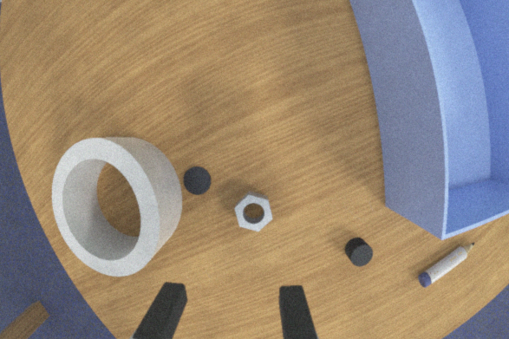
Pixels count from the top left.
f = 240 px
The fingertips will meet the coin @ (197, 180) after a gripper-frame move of 3.8 cm to the left, 2.6 cm up and 10.7 cm forward.
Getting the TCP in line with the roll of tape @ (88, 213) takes 14.1 cm to the left and 0.2 cm up.
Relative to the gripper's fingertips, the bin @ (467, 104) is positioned 22.2 cm to the right, 11.0 cm up and 10.4 cm forward.
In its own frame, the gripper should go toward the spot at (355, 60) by 9.0 cm to the right and 12.7 cm up.
